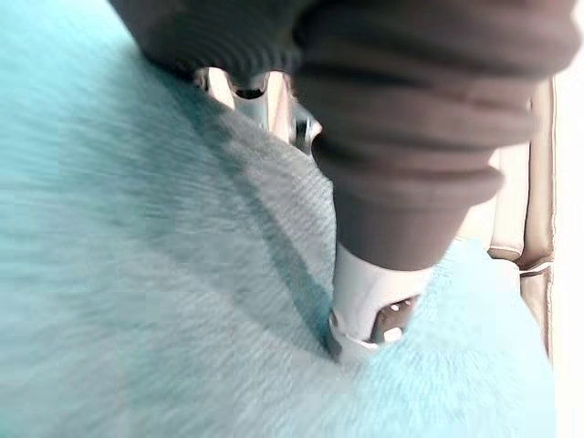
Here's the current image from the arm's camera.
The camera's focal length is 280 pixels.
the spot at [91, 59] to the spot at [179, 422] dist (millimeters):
126
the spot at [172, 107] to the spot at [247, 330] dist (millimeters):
83
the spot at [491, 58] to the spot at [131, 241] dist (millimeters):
87
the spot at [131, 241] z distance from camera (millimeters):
73
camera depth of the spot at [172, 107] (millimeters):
102
